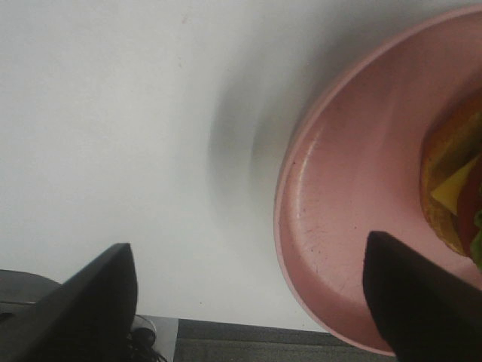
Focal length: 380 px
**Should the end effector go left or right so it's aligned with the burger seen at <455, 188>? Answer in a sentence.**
I'm going with right.

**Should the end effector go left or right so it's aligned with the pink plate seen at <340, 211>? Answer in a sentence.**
I'm going with right.

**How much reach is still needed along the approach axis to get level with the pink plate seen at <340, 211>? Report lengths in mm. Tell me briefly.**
About 100 mm along the axis.

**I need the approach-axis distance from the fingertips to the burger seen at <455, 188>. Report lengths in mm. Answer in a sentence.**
I'd say 78 mm.

